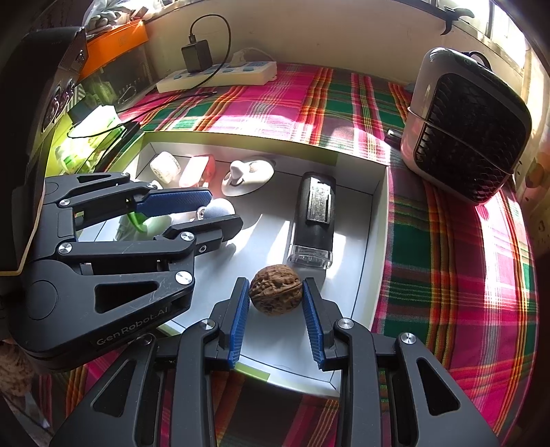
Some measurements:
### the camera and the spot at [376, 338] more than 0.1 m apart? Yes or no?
No

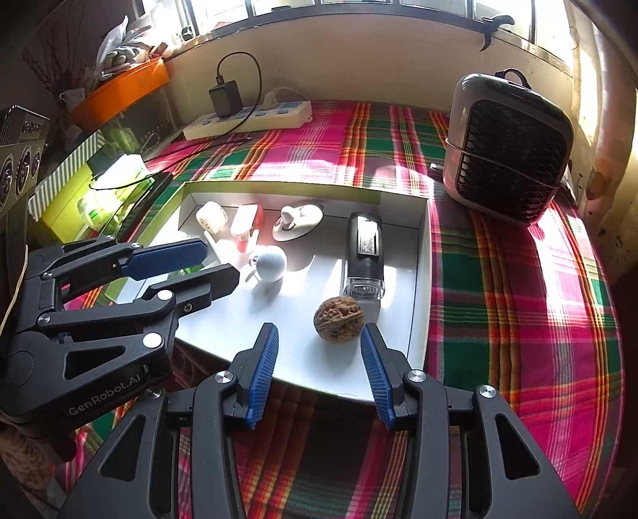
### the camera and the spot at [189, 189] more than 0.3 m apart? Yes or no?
No

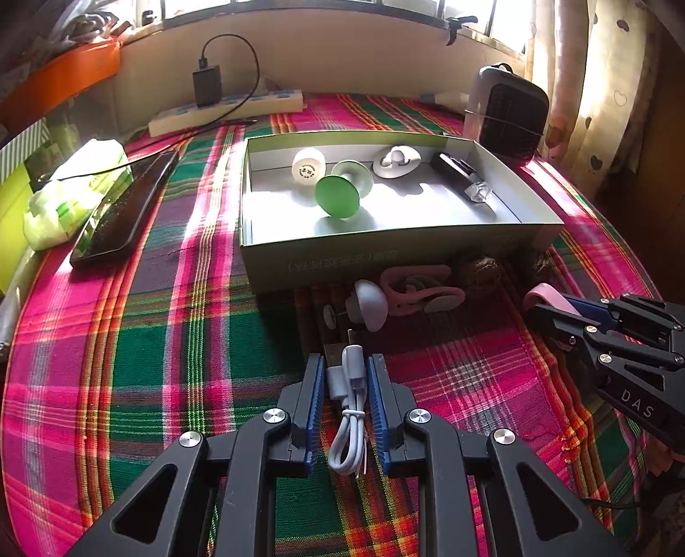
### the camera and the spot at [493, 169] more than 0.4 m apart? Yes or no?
No

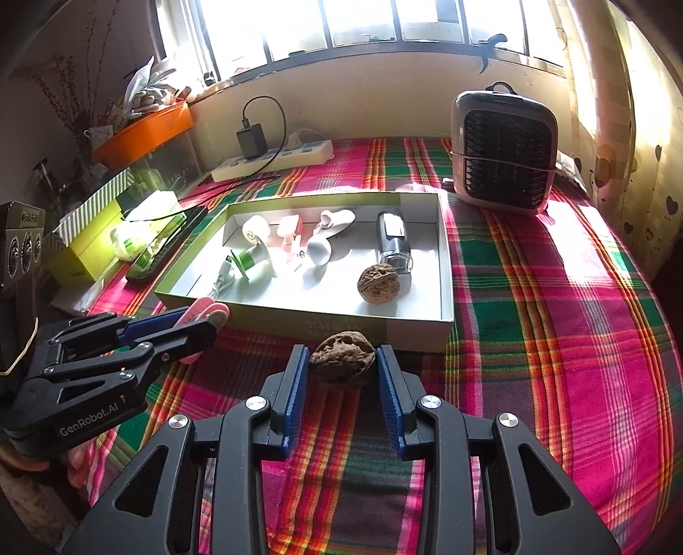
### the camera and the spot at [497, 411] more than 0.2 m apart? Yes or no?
No

